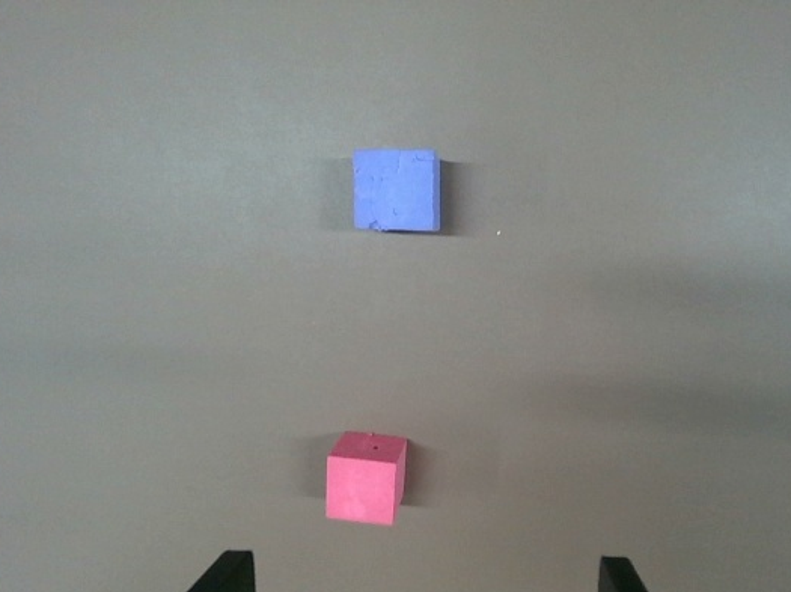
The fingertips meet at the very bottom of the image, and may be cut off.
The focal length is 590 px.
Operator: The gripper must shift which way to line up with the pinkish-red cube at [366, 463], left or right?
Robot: left
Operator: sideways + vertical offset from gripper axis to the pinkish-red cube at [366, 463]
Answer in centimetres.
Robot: 7.3 cm left / 4.8 cm down
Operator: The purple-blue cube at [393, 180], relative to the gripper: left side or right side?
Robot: left
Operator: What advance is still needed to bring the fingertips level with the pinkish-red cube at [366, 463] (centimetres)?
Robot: 33.0 cm
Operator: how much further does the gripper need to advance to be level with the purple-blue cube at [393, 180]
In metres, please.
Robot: 0.293 m
